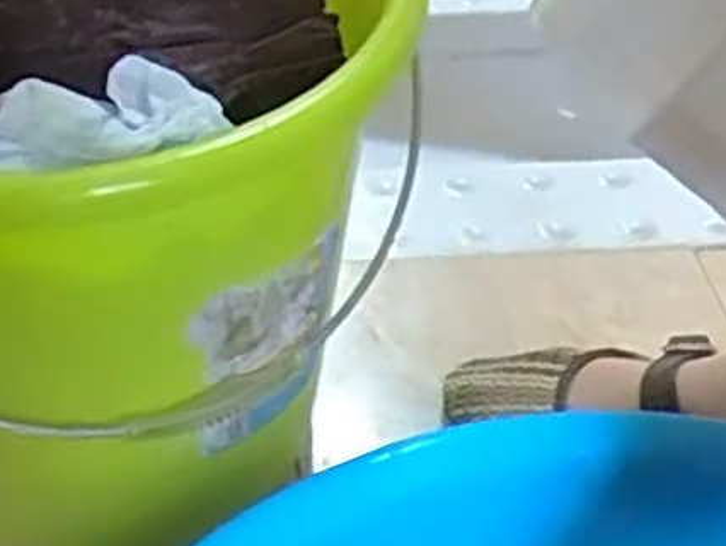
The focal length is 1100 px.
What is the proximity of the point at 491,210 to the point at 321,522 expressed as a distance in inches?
17.42

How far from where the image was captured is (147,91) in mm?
429

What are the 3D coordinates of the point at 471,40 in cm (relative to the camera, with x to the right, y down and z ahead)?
(9.7, -21.1, 102.0)

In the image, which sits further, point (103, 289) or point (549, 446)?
point (549, 446)

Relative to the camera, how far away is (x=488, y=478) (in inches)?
17.92

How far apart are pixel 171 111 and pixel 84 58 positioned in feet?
0.166

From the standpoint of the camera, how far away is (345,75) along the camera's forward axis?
0.409 meters

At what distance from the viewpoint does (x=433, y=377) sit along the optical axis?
71.0cm

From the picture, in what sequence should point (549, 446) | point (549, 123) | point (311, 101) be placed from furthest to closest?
1. point (549, 123)
2. point (549, 446)
3. point (311, 101)

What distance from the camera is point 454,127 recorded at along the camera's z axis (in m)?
0.976

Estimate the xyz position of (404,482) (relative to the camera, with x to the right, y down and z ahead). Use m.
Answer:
(0.017, 0.084, 0.443)

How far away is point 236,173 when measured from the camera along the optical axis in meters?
0.377

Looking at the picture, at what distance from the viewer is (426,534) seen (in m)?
0.453

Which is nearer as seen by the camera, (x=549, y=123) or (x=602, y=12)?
(x=602, y=12)

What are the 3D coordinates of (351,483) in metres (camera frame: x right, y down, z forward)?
(-0.005, 0.084, 0.439)

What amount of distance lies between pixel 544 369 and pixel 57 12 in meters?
0.362

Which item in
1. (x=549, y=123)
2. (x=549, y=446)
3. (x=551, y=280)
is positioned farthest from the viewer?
(x=549, y=123)

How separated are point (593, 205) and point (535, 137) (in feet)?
0.539

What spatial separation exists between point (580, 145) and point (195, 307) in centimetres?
63.1

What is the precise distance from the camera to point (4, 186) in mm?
357

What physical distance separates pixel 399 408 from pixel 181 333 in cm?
26.6

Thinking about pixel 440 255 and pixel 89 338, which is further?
pixel 440 255

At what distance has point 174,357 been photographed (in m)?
0.460
